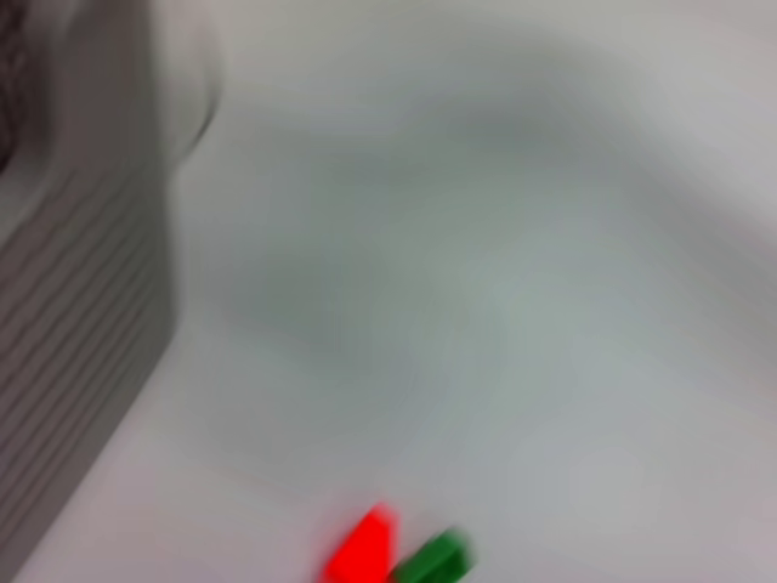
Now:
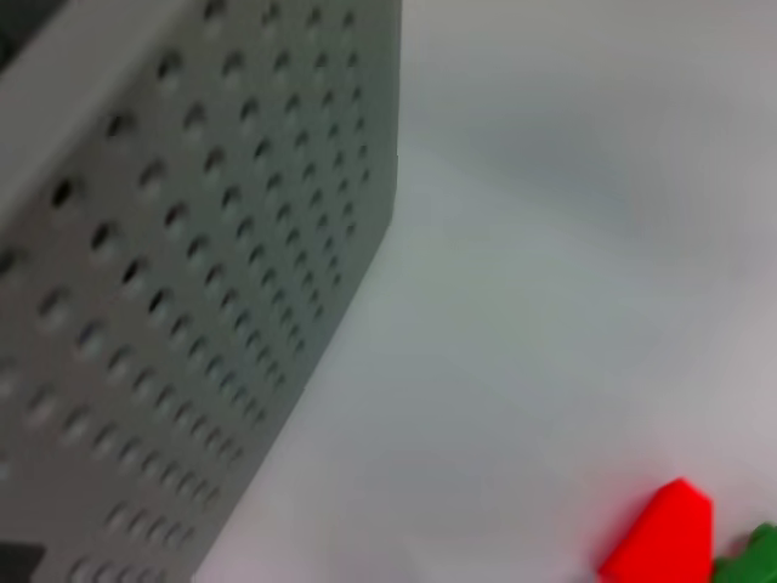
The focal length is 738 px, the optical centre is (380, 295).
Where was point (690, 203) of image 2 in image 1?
[398, 315]
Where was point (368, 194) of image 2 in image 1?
[157, 301]
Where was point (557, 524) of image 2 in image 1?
[293, 541]
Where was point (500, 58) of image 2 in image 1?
[271, 209]
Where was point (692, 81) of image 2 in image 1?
[404, 232]
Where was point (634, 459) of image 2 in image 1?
[350, 493]
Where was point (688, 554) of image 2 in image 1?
[377, 551]
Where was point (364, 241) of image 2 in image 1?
[156, 335]
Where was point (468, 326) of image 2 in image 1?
[236, 400]
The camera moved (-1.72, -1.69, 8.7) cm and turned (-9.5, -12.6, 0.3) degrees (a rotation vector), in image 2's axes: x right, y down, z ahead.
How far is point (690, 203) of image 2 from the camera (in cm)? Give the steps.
Same point in image 1: (398, 315)
Lens distortion: small
Corrected for the turn = (398, 315) rotated by (9.5, 12.6, -0.3) degrees = (565, 190)
Shift in x = 565 - 690 = -125 px
Pixels from centre = 565 - 380 = 185 px
Depth = (focal length · move right - pixels from centre · move ahead) / shift = (738 · (-1.72) - 185 · 8.7) / (-125) = (-1269.36 - 1609.5) / (-125) = -2878.86 / (-125) = 23.0 cm
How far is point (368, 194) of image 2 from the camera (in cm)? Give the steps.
Same point in image 1: (157, 301)
Lens distortion: small
Corrected for the turn = (157, 301) rotated by (9.5, 12.6, -0.3) degrees = (324, 180)
Shift in x = 324 - 368 = -44 px
Pixels from centre = 324 - 380 = -56 px
Depth = (focal length · move right - pixels from centre · move ahead) / shift = (738 · (-1.72) - (-56) · 8.7) / (-44) = (-1269.36 - (-487.2)) / (-44) = -782.16 / (-44) = 17.8 cm
